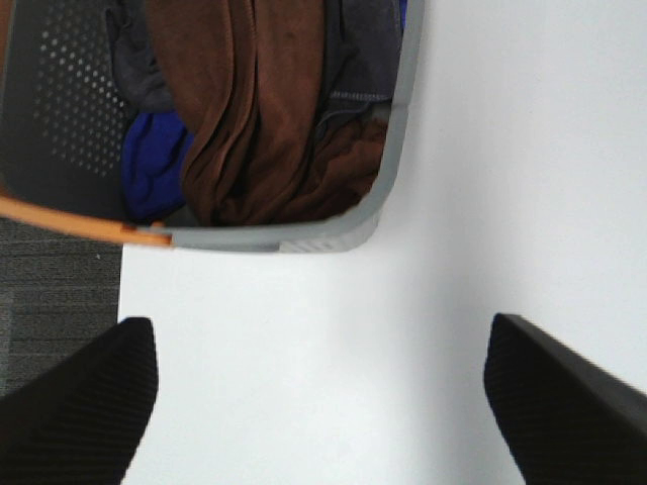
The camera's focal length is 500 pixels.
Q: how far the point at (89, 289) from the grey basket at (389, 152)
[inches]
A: 54.8 in
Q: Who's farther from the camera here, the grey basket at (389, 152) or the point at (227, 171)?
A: The point at (227, 171)
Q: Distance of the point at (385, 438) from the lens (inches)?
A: 16.1 in
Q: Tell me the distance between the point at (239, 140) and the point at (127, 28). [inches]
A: 5.5 in
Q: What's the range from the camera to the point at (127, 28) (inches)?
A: 16.7 in
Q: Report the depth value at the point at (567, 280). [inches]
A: 16.1 in
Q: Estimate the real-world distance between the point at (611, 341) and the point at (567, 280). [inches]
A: 2.2 in
